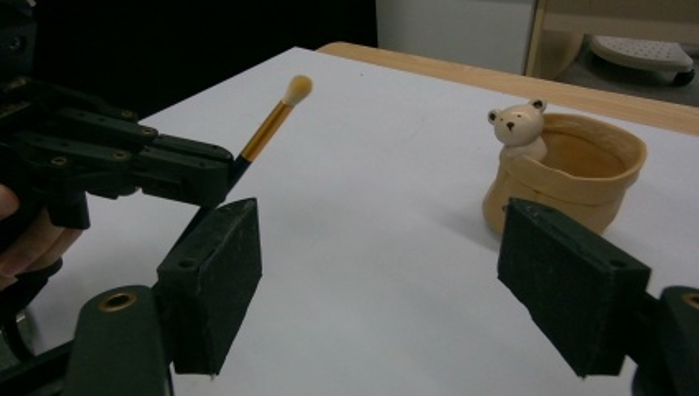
What's the camera's distance to pixel column 276, row 314, in m? Answer in JSON.
Answer: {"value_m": 0.251}
What is the depth value of pixel column 192, row 136, in m? Answer in JSON.
Answer: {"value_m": 0.469}
Identify whichever of pixel column 432, row 329 and pixel column 627, row 91 lies farther from the camera. Answer in JSON.
Answer: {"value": "pixel column 627, row 91"}
Camera-wise, pixel column 416, row 22 or pixel column 444, row 266, which is closer? Answer in JSON.
Answer: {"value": "pixel column 444, row 266"}
I want to know how far pixel column 389, row 286 is from the camera. Give it in m. Answer in JSON.
Answer: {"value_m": 0.255}
Determine the distance from pixel column 416, row 22 to pixel column 627, row 91. Give it in m. Answer in JSON.
Answer: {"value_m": 0.931}
